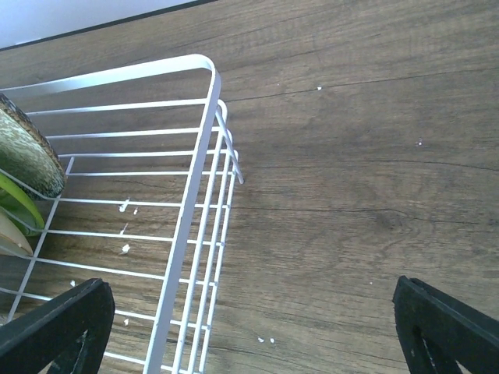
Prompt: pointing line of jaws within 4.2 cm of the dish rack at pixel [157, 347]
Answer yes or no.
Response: No

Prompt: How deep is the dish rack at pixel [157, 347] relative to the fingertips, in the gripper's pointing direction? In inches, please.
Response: 0.6 in

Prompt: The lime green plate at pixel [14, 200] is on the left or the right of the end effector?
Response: Left

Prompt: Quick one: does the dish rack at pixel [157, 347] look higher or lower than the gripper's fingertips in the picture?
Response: Lower

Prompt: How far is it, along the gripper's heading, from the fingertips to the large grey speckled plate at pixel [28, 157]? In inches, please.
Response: 7.3 in

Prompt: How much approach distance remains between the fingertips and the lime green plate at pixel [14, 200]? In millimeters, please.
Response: 160 mm

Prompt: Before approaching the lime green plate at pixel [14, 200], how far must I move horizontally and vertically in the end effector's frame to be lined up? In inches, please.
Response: 8.2 in left; 2.0 in down

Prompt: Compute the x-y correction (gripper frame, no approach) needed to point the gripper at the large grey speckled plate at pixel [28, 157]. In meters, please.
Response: 0.204 m left; 0.020 m down

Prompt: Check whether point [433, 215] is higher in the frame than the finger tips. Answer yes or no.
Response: Yes

